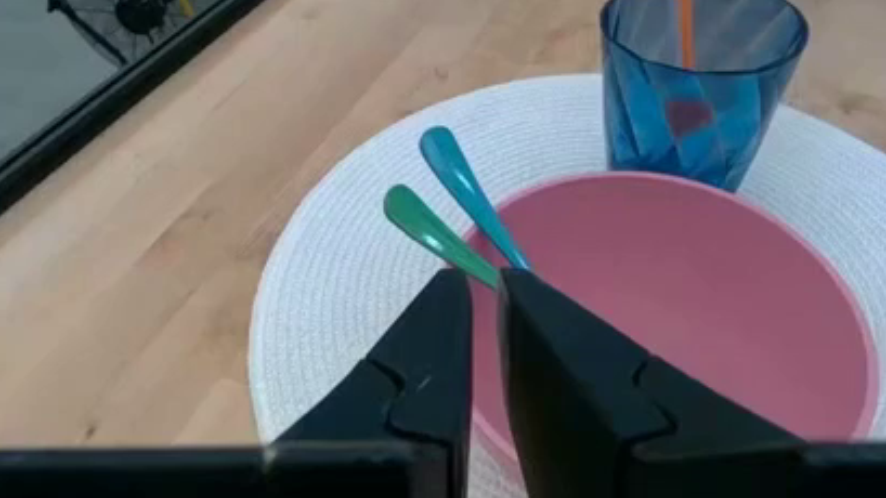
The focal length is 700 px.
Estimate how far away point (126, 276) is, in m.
0.386
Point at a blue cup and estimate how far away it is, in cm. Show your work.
Position in the image: (687, 118)
Edges: (603, 62), (780, 94)
Size in the image = sqrt((780 - 603)^2 + (94 - 62)^2) = 180 px
True size: about 7.5 cm
Depth = focal length * true size / size in the image = 700 * 7.5 / 180 = 29.2 cm
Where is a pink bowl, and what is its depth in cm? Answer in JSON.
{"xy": [676, 260], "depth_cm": 29.9}
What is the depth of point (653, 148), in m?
0.322
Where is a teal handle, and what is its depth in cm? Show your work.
Position in the image: (440, 150)
Edges: (429, 130), (499, 249)
Size in the image = sqrt((499 - 429)^2 + (249 - 130)^2) = 138 px
True size: about 5.6 cm
Depth = focal length * true size / size in the image = 700 * 5.6 / 138 = 28.4 cm
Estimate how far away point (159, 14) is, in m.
1.846
